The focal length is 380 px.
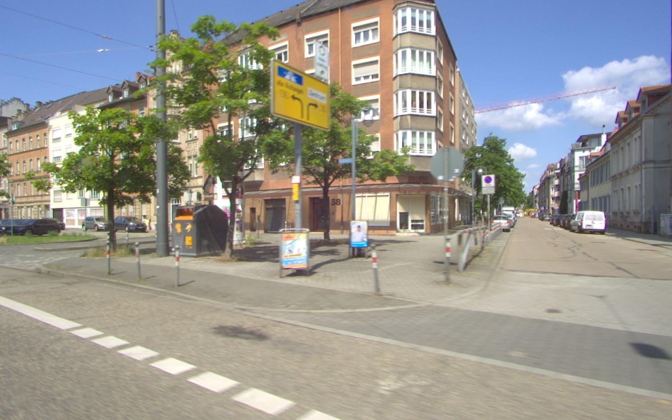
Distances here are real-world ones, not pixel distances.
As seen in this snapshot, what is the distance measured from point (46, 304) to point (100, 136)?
27.2ft

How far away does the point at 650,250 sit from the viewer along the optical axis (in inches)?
676

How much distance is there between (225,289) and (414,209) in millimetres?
21668

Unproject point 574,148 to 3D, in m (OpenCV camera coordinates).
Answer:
(41.89, -10.30, 69.07)

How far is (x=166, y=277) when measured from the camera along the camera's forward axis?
9.53 meters

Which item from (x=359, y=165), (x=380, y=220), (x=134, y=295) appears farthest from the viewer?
(x=380, y=220)

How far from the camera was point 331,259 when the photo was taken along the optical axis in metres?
13.1

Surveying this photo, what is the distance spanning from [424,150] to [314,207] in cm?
980

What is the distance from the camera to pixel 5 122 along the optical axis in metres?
64.6

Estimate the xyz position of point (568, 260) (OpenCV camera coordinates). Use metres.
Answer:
(7.63, 1.61, 12.85)

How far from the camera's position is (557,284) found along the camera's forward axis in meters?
8.68

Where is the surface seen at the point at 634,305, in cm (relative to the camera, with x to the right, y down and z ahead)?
(503, 156, 661)

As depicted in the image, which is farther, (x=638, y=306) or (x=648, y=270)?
(x=648, y=270)

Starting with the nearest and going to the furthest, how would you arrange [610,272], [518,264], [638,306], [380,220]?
[638,306] → [610,272] → [518,264] → [380,220]

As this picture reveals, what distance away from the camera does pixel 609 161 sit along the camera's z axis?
40.4 m

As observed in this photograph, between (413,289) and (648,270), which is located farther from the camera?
(648,270)

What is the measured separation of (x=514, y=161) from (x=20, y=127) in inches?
2840

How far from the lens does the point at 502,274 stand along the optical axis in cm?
1009

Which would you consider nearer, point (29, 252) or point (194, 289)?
point (194, 289)

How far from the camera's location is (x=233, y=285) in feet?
28.1

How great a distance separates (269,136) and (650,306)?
1013cm

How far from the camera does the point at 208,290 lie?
8.06 m

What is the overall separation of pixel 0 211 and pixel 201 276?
76.3m
